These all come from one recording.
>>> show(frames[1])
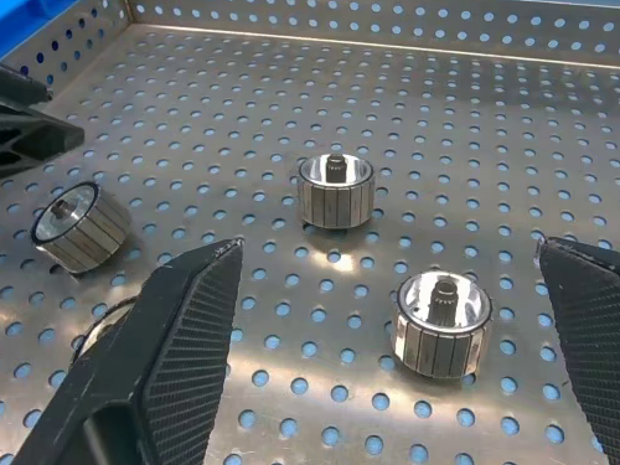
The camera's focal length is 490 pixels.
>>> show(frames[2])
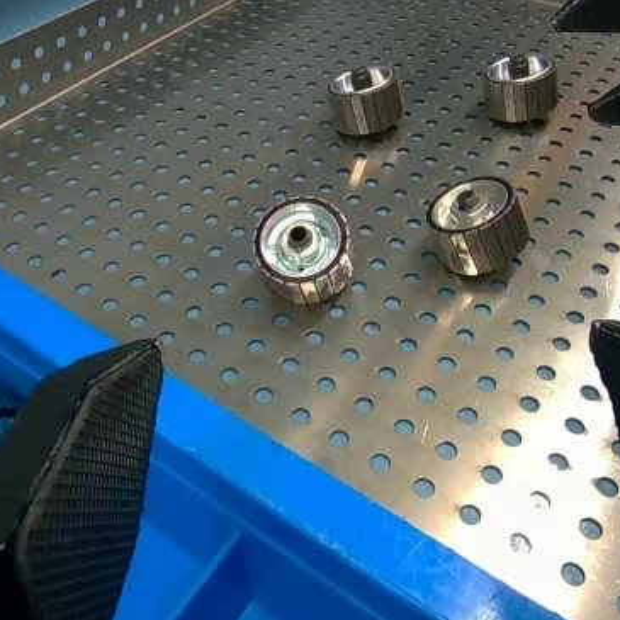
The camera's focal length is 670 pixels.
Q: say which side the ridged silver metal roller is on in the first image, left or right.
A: Left
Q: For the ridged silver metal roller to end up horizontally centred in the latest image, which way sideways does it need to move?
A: Left
